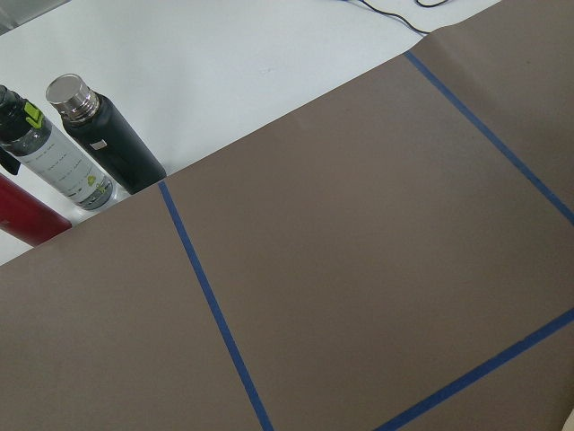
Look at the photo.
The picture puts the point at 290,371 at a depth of forty-five centimetres.
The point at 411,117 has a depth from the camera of fifty-six centimetres.
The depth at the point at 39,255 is fifty-six centimetres.
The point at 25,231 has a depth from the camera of sixty-one centimetres.
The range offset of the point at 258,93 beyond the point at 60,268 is twenty-one centimetres.
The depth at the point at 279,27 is eighty-three centimetres.
